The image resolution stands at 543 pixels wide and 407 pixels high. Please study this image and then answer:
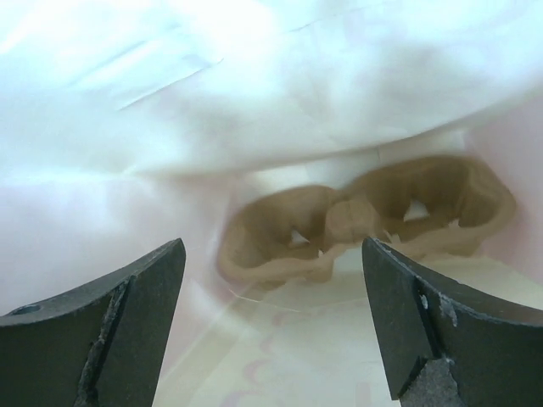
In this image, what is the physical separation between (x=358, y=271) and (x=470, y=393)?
0.280m

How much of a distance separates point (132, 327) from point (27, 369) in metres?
0.039

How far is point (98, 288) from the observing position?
89mm

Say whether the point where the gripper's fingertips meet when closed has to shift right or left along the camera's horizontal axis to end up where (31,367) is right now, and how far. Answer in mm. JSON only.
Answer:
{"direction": "left", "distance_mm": 41}

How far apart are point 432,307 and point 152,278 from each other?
0.279 feet

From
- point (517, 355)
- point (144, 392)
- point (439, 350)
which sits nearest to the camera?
point (517, 355)

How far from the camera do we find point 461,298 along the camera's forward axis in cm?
8.2

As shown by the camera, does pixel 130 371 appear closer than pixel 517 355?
No

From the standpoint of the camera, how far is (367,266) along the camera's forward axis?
141mm

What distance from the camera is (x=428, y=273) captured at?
0.102 metres

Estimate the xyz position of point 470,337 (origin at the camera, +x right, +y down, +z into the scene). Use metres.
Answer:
(0.040, 0.027, 0.067)

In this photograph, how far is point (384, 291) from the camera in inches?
4.68

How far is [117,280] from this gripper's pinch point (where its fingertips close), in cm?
7.0

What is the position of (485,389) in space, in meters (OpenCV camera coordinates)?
(0.041, 0.036, 0.065)

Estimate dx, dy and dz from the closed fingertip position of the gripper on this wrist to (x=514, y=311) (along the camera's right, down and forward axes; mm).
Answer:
(53, 5, -78)

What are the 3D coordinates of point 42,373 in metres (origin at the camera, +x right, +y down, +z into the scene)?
(-0.043, 0.031, 0.060)

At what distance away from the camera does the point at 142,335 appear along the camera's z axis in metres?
0.102

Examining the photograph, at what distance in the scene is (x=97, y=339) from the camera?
3.03 inches

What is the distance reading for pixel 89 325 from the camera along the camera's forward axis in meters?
0.073

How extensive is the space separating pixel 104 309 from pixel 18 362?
0.085 ft

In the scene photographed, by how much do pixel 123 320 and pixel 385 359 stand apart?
0.089m

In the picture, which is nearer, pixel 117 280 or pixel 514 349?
pixel 514 349

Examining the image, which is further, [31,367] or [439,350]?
[439,350]

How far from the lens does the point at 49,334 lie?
61 mm

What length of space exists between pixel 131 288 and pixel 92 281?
1.1cm

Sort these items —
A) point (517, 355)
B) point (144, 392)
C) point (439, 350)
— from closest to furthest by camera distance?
point (517, 355) < point (439, 350) < point (144, 392)
